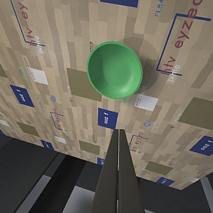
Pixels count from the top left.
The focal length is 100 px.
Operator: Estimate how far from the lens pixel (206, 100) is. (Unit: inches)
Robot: 6.1 in
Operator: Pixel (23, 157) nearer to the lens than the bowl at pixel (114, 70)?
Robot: no
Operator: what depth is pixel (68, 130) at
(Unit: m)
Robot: 0.346 m
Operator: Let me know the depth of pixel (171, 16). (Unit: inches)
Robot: 4.6 in
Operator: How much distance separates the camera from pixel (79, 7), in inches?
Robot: 5.9 in
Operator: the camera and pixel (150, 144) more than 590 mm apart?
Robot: no
